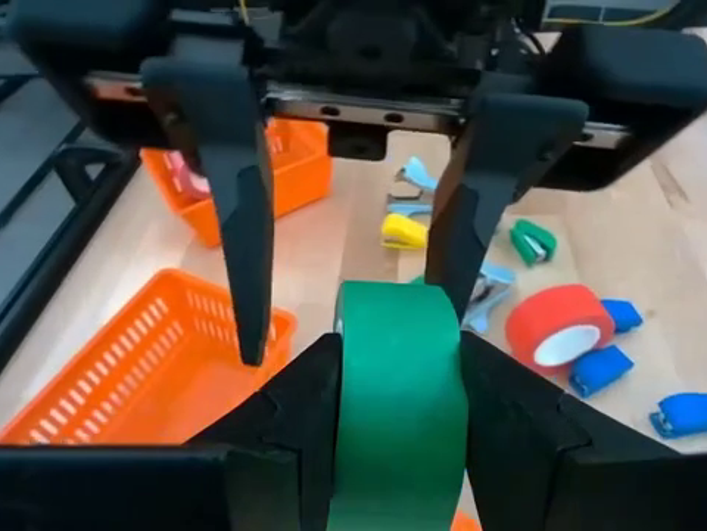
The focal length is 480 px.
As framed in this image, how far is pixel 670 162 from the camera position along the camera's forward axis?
1.509 ft

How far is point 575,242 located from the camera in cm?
39.8

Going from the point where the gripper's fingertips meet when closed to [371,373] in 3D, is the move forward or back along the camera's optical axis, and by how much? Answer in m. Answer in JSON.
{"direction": "back", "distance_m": 0.018}

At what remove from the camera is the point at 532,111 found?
125mm

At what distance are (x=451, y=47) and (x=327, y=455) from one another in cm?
11.6

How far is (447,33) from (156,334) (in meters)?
0.280

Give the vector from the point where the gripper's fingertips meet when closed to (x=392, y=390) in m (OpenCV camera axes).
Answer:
(-0.002, 0.004, -0.019)

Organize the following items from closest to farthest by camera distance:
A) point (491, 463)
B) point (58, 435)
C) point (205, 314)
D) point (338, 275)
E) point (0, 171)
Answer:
point (491, 463) < point (58, 435) < point (205, 314) < point (338, 275) < point (0, 171)

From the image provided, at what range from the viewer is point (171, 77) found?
120mm

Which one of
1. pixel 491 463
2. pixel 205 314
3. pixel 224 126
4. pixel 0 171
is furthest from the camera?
pixel 0 171

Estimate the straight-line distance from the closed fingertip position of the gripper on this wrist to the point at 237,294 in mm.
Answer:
44

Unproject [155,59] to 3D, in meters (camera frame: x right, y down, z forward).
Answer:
(-0.050, -0.052, 0.120)

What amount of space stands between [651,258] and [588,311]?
0.148 metres

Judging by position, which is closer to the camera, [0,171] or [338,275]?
[338,275]

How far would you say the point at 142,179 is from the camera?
50.2 centimetres

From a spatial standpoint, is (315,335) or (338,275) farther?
(338,275)

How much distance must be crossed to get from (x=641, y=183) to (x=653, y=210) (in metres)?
0.036

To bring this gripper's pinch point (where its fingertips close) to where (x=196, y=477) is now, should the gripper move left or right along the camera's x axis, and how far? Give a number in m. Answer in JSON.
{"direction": "left", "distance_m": 0.021}

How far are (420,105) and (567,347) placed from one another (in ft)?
0.692

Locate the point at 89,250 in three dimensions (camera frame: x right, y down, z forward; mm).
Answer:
(-243, -14, 432)

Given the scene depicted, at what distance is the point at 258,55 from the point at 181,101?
2.9cm

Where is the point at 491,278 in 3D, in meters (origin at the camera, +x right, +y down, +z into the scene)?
(0.093, 0.009, 0.322)

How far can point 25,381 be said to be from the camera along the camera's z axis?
1.123 ft

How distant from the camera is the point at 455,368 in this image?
0.093 metres

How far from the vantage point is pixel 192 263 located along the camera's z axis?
0.413 metres

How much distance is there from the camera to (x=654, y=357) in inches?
12.64

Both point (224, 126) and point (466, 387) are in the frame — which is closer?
point (466, 387)
